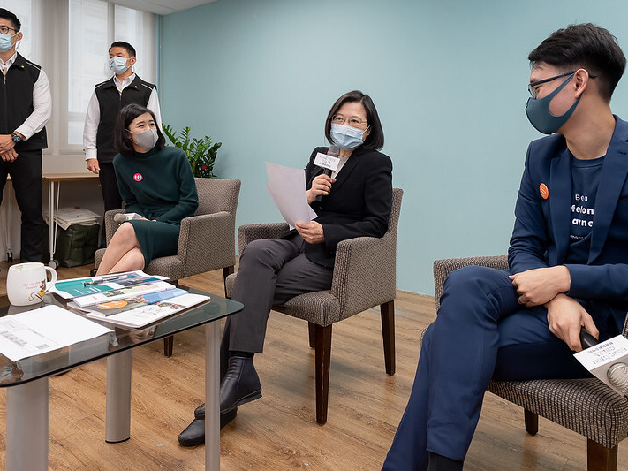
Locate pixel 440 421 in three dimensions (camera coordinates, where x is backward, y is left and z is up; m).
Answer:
(-1.18, -0.28, -0.42)

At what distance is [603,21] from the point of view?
2812mm

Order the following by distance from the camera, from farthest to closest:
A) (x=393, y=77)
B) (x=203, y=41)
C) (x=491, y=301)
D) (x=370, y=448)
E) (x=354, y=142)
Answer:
(x=203, y=41)
(x=393, y=77)
(x=354, y=142)
(x=370, y=448)
(x=491, y=301)

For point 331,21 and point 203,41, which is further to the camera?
point 203,41

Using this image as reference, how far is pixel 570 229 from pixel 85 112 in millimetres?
4458

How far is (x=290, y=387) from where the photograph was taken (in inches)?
86.1

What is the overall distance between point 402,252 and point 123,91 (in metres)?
2.46

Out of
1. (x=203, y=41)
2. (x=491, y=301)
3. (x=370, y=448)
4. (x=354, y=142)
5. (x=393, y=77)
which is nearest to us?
(x=491, y=301)

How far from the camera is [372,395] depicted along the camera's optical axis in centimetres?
213

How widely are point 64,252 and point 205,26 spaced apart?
2.42 meters

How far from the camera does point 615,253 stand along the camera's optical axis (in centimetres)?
137

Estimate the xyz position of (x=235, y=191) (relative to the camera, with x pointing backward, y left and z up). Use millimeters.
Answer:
(-2841, 422, 238)

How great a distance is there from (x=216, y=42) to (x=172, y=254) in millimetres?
2941

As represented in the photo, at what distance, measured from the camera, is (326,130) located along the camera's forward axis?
2.29 m

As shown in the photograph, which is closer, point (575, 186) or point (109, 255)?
point (575, 186)

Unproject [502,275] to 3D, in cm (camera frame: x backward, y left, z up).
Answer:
(-138, -50, -10)

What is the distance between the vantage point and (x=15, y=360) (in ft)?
3.46

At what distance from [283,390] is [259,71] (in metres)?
3.20

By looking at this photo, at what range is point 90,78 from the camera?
187 inches

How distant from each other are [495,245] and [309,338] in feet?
4.64

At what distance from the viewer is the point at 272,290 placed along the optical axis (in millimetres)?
1920

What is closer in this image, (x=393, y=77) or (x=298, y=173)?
(x=298, y=173)

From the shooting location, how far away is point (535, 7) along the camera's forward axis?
9.91 ft
